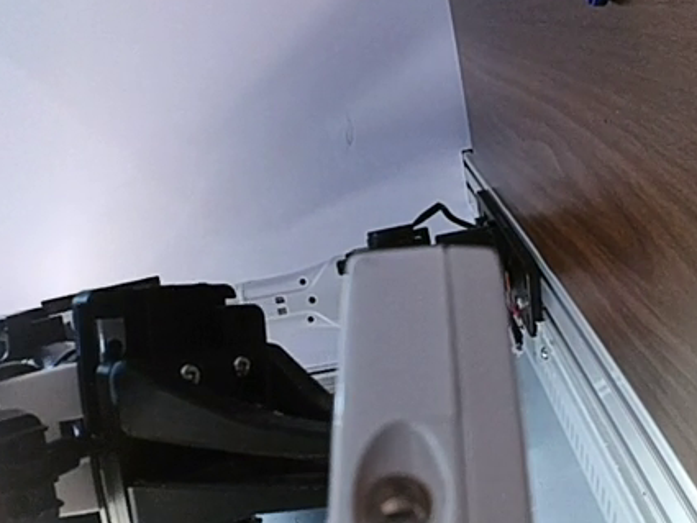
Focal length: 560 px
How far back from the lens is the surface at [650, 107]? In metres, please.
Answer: Around 0.180 metres.
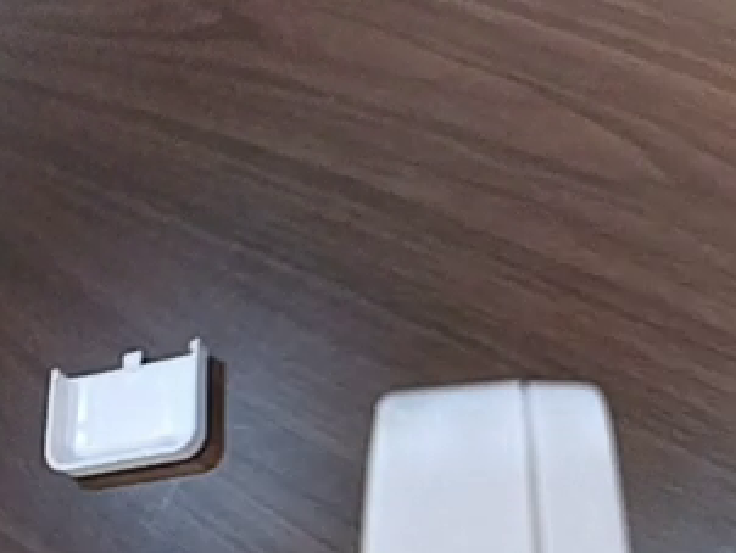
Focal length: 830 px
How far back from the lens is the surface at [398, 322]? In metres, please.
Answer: Around 0.253 metres.
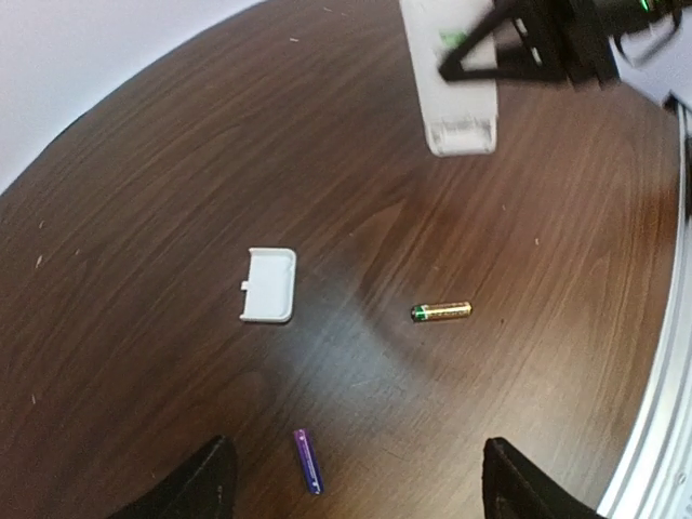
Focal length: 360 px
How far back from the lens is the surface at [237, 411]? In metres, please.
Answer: Around 0.226 metres.
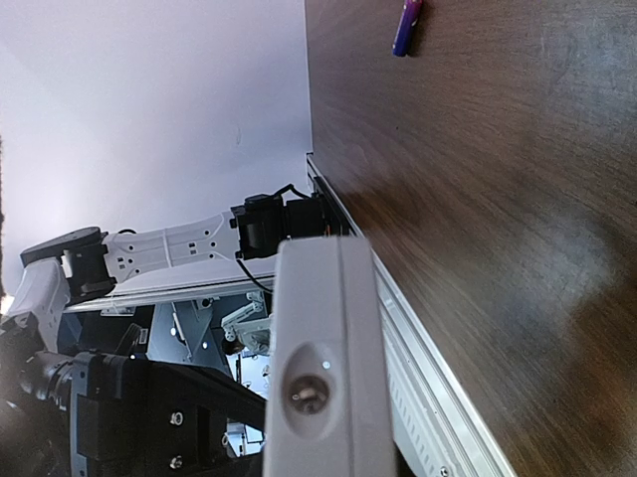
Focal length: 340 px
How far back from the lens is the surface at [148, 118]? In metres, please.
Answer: Around 0.579 metres.
